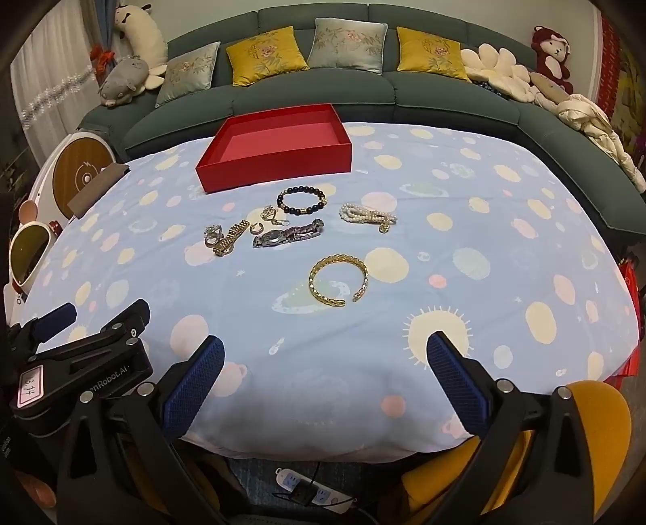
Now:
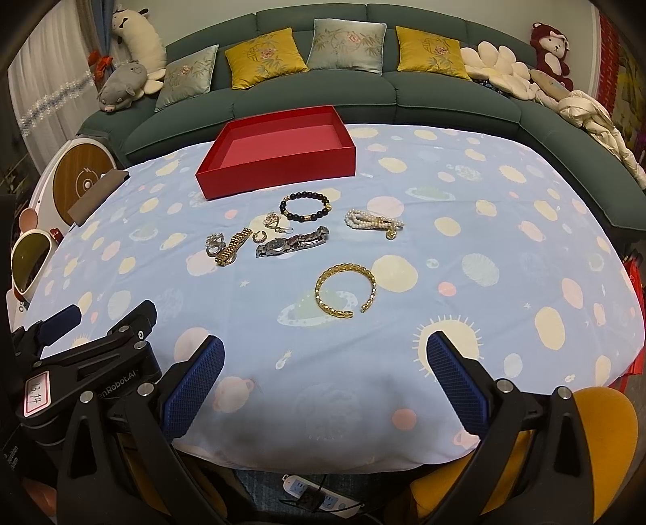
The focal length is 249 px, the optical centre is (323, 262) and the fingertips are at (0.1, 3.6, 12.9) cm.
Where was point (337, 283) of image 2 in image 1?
[331, 273]
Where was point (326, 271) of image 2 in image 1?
[320, 261]
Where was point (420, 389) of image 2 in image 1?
[410, 376]
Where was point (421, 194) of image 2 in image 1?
[415, 191]
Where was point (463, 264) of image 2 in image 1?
[454, 258]
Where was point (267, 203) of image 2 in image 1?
[264, 197]
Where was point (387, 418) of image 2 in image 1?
[376, 405]
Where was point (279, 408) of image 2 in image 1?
[271, 393]
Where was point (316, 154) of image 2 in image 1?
[313, 150]
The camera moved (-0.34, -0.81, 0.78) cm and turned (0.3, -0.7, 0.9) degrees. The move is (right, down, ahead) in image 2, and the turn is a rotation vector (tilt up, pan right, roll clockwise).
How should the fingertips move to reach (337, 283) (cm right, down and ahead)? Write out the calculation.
Match in image 1: (331, 273)
Lens distortion: small
Corrected for the turn = (331, 273) rotated by (-0.3, 0.7, -0.9) degrees = (334, 274)
Parallax in y = 274 - 283 = -9 px, too small to triangulate
Depth by eye ~ 24.4 cm
Right of the camera = (x - centre x) * depth / focal length = (337 - 323) * 24.4 / 249 = 1.4 cm
Down from the camera = (y - centre y) * depth / focal length = (283 - 262) * 24.4 / 249 = 2.1 cm
From the fingertips = (right, down, depth) - fingertips = (1.4, 2.1, 24.4) - (0.1, 3.6, 12.9) = (1.3, -1.5, 11.5) cm
Between the fingers? no
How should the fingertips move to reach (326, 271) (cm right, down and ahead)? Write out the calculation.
Match in image 1: (320, 261)
Lens distortion: small
Corrected for the turn = (320, 261) rotated by (-0.3, 0.7, -0.9) degrees = (323, 262)
Parallax in y = 262 - 271 = -9 px, too small to triangulate
Depth by eye ~ 25.1 cm
Right of the camera = (x - centre x) * depth / focal length = (326 - 323) * 25.1 / 249 = 0.3 cm
Down from the camera = (y - centre y) * depth / focal length = (271 - 262) * 25.1 / 249 = 0.9 cm
From the fingertips = (right, down, depth) - fingertips = (0.3, 0.9, 25.1) - (0.1, 3.6, 12.9) = (0.2, -2.7, 12.2) cm
Between the fingers? no
